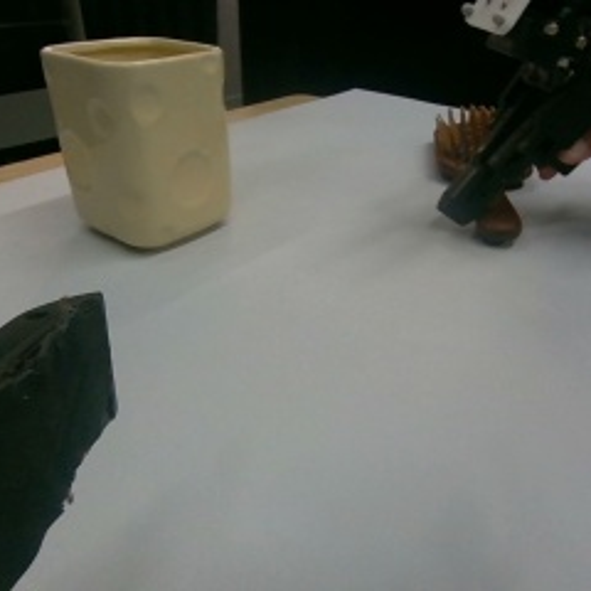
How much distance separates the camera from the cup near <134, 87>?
27.4 cm.
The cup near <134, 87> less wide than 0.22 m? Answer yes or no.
Yes.
